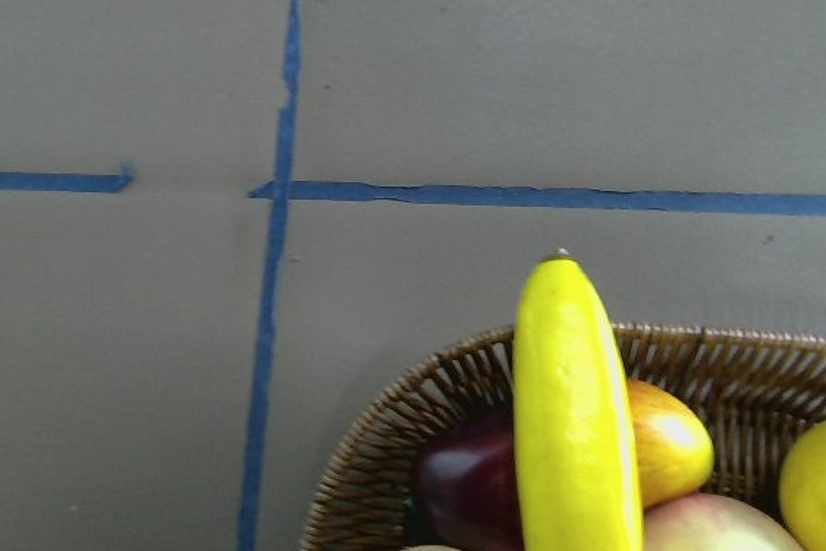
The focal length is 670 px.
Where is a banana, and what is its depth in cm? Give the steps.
Pixel: (573, 425)
Edges: (515, 429), (629, 417)
Size in the image = sqrt((629 - 515)**2 + (429 - 417)**2) = 115 px
Physical size ~ 3.9 cm
Depth = focal length * physical size / size in the image = 670 * 3.9 / 115 = 22.7 cm
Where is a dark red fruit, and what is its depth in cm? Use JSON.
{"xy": [463, 486], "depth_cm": 27.0}
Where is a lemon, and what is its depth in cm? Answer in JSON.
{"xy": [805, 469], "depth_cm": 25.8}
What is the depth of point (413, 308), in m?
0.342
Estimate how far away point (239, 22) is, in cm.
37.7
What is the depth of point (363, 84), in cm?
36.1
